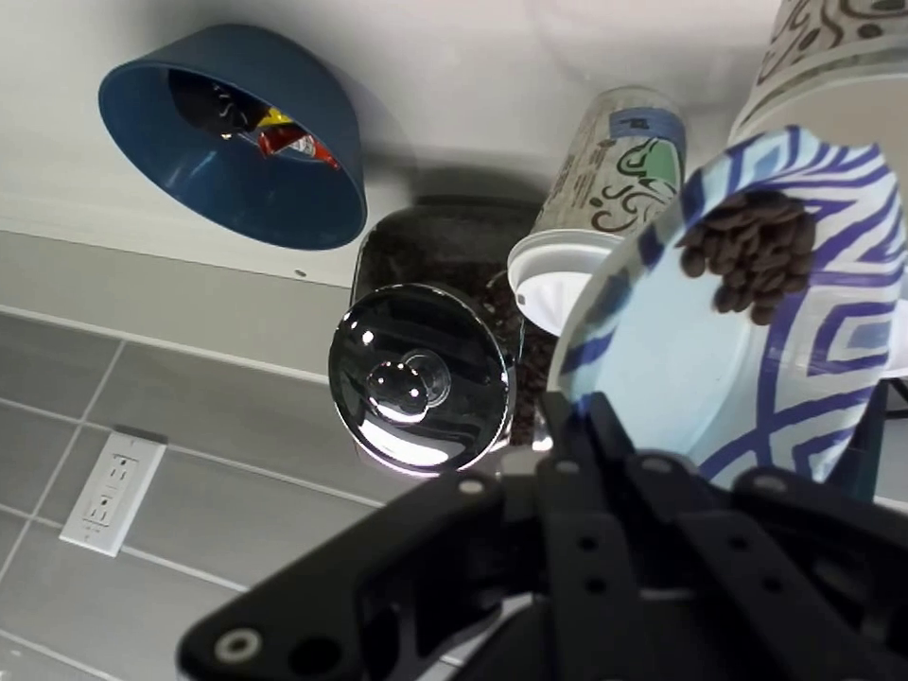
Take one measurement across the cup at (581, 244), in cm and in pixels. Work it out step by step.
Real span: about 14.1 cm
Endpoints: (537, 326), (662, 96)
Span in the image = sqrt((662 - 537)^2 + (326 - 96)^2) = 262 px
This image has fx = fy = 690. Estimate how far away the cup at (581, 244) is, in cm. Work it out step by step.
Depth = focal length * real span / span in the image = 690 * 14.1 / 262 = 37.1 cm
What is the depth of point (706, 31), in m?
0.34
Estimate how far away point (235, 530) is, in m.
0.64
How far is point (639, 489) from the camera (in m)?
0.12
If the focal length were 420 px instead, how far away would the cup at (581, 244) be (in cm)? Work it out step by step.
Depth = focal length * real span / span in the image = 420 * 14.1 / 262 = 22.6 cm
